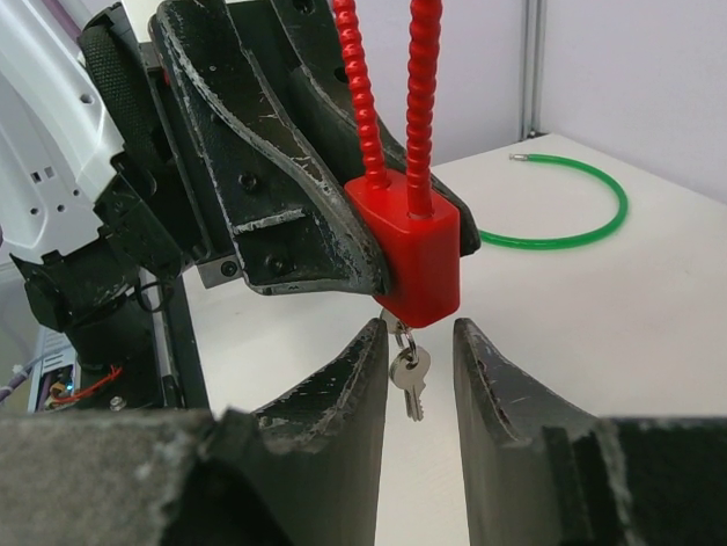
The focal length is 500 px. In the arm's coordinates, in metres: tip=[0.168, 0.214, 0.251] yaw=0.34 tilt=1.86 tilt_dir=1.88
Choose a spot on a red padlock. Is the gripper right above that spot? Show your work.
Red padlock: at (426, 268)
Where the gripper would land: (418, 328)
Gap right in the picture ≈ 0.005 m
Gap up in the picture ≈ -0.016 m (measured parallel to the ground, though from here the point appears above the landing spot)
Picture right, in the arm's axes = (cos(yaw), sin(yaw)) = (cos(0.34), sin(0.34)) = (0.943, 0.333)
Picture up, in the arm's axes = (-sin(yaw), cos(yaw)) = (-0.333, 0.943)
Move = gap right × picture right + gap up × picture up = 0.005 × (0.943, 0.333) + (-0.016) × (-0.333, 0.943) = (0.010, -0.013) m
Goal = tip + move = (0.168, 0.214) + (0.010, -0.013) = (0.178, 0.201) m
Length of the move = √(0.010² + (-0.013)²) = 0.016 m
Lined up (within 0.02 m)? 0.016 < 0.02, so yes
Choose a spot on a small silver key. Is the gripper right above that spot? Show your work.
Small silver key: at (410, 378)
Where the gripper would land: (418, 328)
Gap right in the picture ≈ -0.003 m
Gap up in the picture ≈ -0.006 m
Picture right, in the arm's axes = (cos(yaw), sin(yaw)) = (cos(0.34), sin(0.34)) = (0.943, 0.333)
Picture up, in the arm's axes = (-sin(yaw), cos(yaw)) = (-0.333, 0.943)
Move = gap right × picture right + gap up × picture up = -0.003 × (0.943, 0.333) + (-0.006) × (-0.333, 0.943) = (-0.001, -0.007) m
Goal = tip + move = (0.168, 0.214) + (-0.001, -0.007) = (0.167, 0.207) m
Length of the move = √((-0.001)² + (-0.007)²) = 0.007 m
Lined up (within 0.02 m)? 0.007 < 0.02, so yes
